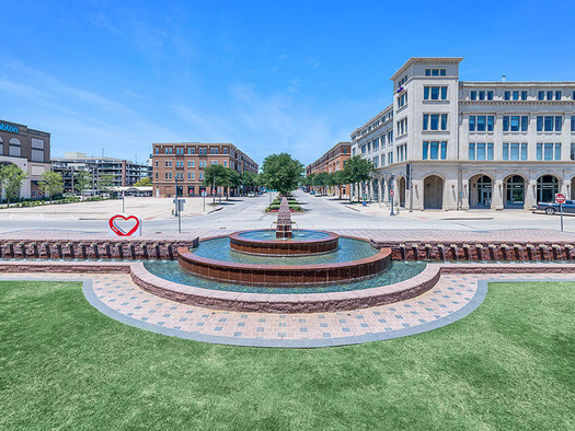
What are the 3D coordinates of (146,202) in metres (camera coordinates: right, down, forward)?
(-28.23, -2.56, 63.79)

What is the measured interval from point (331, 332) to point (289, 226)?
8.12 metres

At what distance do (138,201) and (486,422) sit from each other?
7313 cm

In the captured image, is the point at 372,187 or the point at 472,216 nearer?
the point at 472,216

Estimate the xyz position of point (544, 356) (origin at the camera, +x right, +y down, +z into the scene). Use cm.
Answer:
(441, 240, 538)

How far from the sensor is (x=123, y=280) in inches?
399

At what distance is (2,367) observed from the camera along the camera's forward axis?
203 inches

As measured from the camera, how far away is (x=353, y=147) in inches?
3060

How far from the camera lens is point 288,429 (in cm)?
378

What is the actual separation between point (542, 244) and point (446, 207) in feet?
99.4

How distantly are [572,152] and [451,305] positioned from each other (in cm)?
4716

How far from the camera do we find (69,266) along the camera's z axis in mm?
10903

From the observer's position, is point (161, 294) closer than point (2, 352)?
No

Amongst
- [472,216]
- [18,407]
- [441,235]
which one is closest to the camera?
[18,407]

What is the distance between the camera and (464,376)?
4.82 m

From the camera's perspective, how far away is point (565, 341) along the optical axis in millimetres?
5891

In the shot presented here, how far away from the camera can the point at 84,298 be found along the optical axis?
850cm

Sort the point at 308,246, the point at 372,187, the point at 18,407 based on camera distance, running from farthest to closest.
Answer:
the point at 372,187, the point at 308,246, the point at 18,407

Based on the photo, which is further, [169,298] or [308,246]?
[308,246]

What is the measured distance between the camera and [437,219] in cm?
3116

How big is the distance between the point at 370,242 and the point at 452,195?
32085 mm

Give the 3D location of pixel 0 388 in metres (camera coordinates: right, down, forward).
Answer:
(-4.07, 2.46, 4.61)

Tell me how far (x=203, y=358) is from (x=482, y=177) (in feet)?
158
